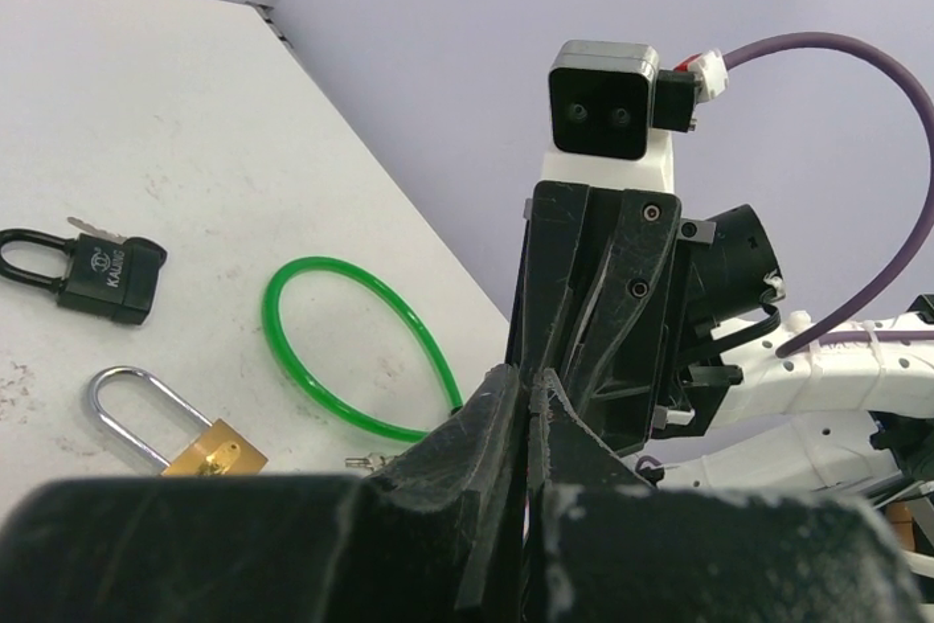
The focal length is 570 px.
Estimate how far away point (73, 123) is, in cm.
44.7
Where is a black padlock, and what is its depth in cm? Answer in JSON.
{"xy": [102, 271], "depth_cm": 37.3}
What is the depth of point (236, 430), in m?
0.414
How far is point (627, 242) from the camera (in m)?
0.216
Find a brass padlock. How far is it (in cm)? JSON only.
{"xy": [203, 445], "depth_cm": 37.5}
